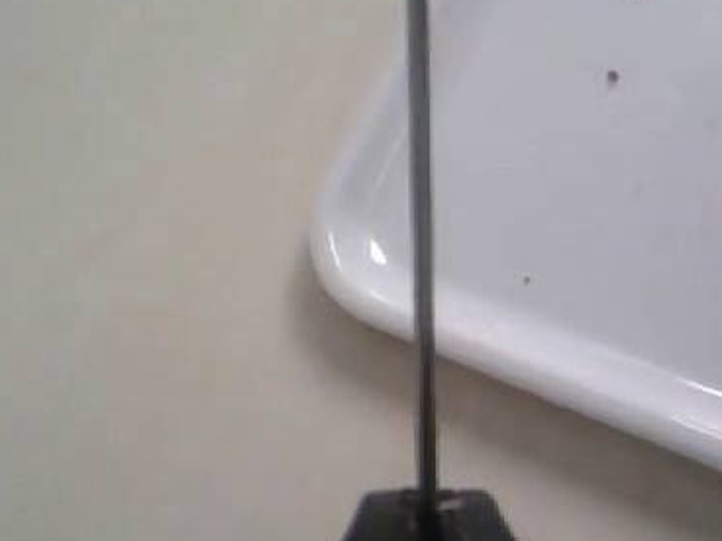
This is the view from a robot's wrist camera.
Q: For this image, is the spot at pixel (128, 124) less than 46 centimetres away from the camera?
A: Yes.
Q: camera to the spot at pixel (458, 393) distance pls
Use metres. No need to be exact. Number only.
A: 0.23
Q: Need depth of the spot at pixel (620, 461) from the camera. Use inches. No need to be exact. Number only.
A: 8
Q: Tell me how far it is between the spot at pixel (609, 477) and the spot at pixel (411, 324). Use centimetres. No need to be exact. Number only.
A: 6
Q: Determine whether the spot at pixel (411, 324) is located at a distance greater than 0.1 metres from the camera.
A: Yes.
